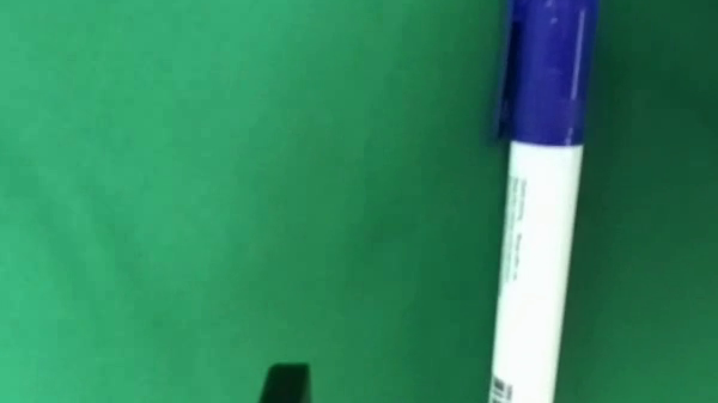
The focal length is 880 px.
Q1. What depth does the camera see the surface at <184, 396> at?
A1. approximately 215 millimeters

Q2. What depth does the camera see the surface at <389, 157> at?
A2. approximately 203 millimeters

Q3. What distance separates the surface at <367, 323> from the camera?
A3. approximately 211 millimeters

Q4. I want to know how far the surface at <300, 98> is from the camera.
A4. approximately 200 millimeters

